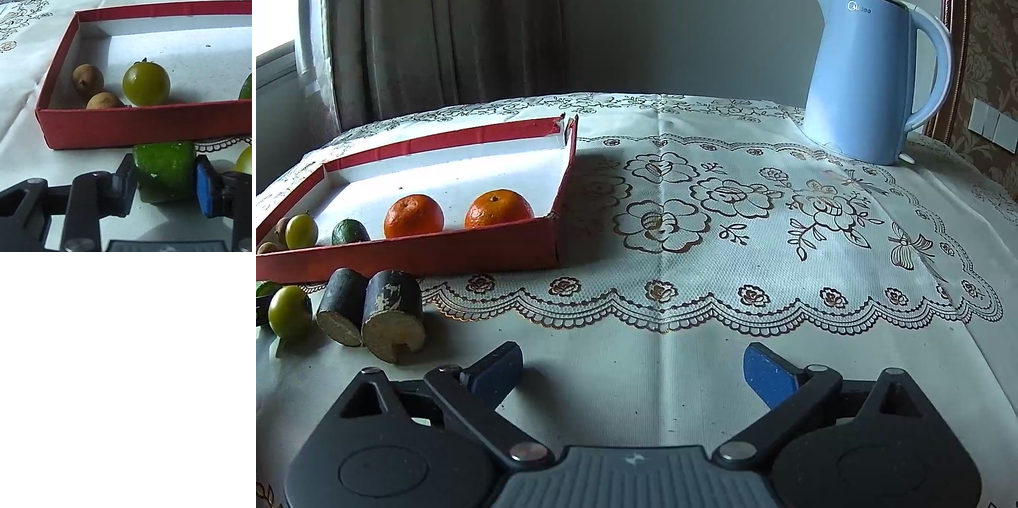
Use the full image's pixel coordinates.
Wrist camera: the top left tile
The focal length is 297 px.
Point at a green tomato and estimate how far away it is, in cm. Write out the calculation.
Position in the image: (145, 83)
Edges: (122, 84), (169, 79)
Size in pixels = √((169 − 122)² + (84 − 79)²) = 47 px
Real size ≈ 3.4 cm
Depth = focal length × real size / size in pixels = 297 × 3.4 / 47 = 21.5 cm
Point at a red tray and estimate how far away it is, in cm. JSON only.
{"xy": [215, 125], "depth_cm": 18.5}
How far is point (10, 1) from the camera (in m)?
0.544
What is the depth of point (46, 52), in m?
0.312
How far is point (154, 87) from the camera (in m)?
0.207
